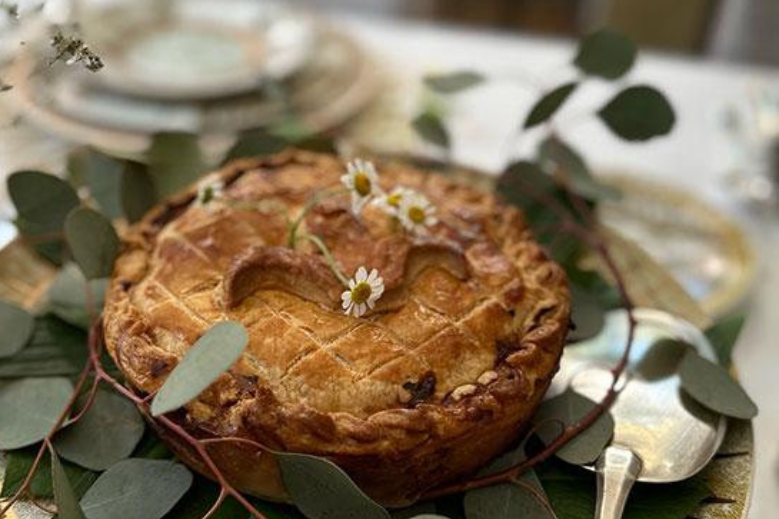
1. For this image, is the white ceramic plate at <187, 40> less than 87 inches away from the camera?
Yes.
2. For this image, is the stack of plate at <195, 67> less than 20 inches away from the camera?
No.
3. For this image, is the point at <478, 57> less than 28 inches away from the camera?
No.
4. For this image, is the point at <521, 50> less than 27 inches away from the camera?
No.
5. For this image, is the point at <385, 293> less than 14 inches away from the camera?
No.
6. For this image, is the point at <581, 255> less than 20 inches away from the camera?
No.
